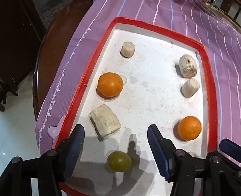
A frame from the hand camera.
What's the depth of the surface at (157,70) in this frame? Say it as you would aloud.
Answer:
Twenty-one centimetres.
Is the tray at (209,86) or the surface at (202,11) the nearer one?
Answer:
The tray at (209,86).
distance from camera to the surface at (4,109)? Say it as you would aloud.
Answer:
Eighty-five centimetres.
Depth reading at the surface at (190,13)? Say it as you would aloud.
Answer:
Thirty-four centimetres.
Find the real distance, not the image one, between the surface at (184,103) and the tray at (209,86). Say it as you would aloud.
Answer:
Six centimetres.
